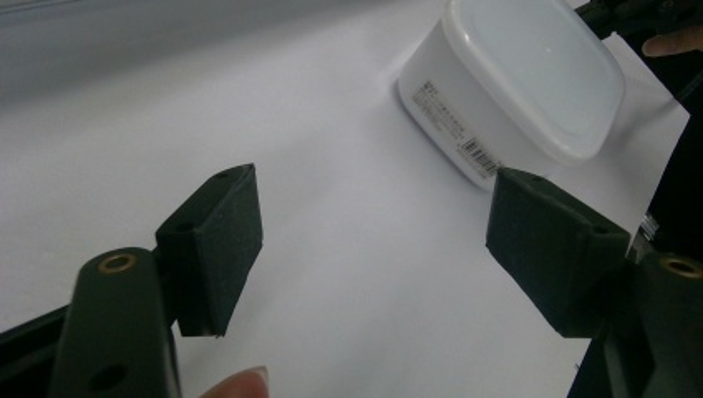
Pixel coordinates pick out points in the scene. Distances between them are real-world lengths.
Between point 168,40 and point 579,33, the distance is 10.0 inches.
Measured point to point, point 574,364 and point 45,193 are 11.2 inches apart.
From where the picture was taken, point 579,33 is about 9.4 inches away.
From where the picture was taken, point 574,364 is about 8.6 inches away.
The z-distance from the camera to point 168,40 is 7.1 inches.
